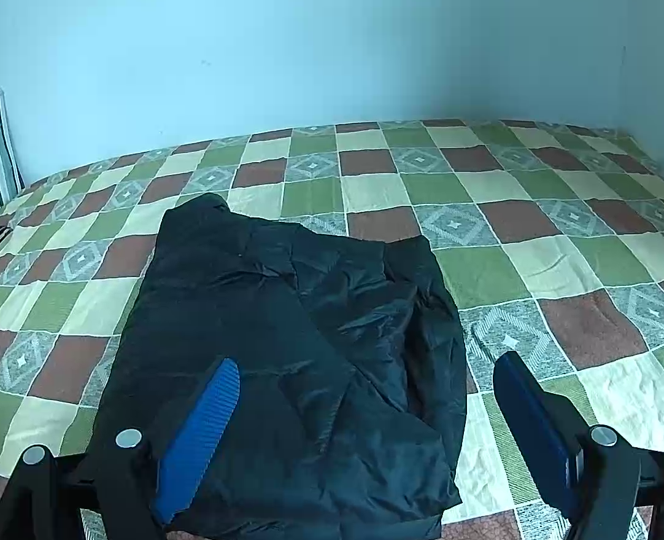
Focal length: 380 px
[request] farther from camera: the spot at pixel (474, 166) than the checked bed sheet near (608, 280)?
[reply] Yes
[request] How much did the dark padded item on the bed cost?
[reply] The photo gives no way to tell what it cost.
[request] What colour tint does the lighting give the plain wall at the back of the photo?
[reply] The wall has a cool, bluish tint.
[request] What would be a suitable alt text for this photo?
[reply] A gripper's two fingers reach toward a dark padded garment lying on a patchwork-patterned bed cover.
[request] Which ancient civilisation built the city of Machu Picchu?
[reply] Machu Picchu was built by the Inca.
